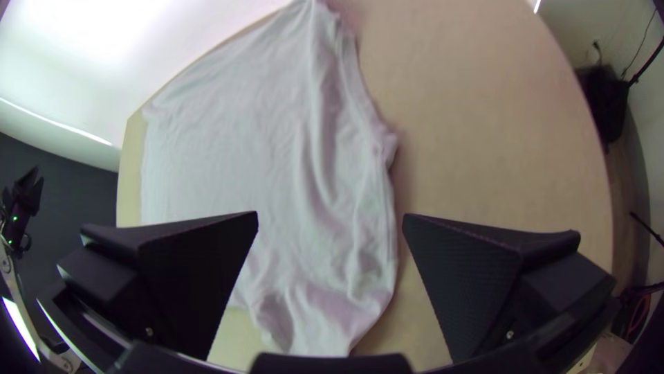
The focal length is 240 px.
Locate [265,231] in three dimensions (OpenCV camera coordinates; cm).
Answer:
(-8.9, 10.2, 30.9)

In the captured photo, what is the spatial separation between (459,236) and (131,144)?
0.889m

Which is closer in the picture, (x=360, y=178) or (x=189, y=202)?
(x=360, y=178)

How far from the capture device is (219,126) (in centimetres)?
39.7

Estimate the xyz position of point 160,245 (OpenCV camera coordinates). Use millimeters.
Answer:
(-44, 23, 46)

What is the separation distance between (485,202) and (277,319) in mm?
300

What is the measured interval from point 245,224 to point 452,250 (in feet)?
0.259

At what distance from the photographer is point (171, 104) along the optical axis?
1.663 feet

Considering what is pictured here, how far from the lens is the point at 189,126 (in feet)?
1.448

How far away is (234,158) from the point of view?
0.362 m

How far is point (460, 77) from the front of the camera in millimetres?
254

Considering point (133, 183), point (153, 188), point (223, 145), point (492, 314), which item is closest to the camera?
point (492, 314)

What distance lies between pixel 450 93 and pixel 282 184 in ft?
0.811

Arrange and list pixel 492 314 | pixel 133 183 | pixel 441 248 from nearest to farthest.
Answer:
pixel 492 314 < pixel 441 248 < pixel 133 183

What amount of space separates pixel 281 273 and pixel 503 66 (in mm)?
400

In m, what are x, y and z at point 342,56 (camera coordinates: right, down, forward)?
(0.017, -0.149, 0.326)

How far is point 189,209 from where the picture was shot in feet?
1.267

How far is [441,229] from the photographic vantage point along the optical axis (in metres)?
0.075

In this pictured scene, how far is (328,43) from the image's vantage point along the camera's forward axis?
343mm

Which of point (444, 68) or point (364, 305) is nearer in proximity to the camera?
point (364, 305)

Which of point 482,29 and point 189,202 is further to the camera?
point 189,202

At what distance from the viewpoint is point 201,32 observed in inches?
17.87

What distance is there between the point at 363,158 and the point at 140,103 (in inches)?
32.66
